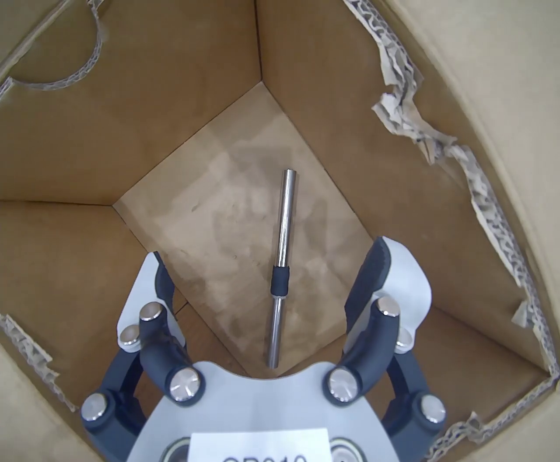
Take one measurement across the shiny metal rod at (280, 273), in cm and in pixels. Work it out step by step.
Actual size ≈ 23.4 cm
Endpoints: (271, 368), (291, 169)
Apparent size = √((291 − 271)² + (368 − 169)²) = 200 px
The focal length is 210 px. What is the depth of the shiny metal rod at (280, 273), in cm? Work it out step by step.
Depth = focal length × actual size / apparent size = 210 × 23.4 / 200 = 24.6 cm
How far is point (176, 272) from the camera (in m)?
0.253
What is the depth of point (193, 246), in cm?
25.0
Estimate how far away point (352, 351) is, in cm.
6.9
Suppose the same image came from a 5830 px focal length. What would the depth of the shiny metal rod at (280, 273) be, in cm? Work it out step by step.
Depth = focal length × actual size / apparent size = 5830 × 23.4 / 200 = 682.1 cm
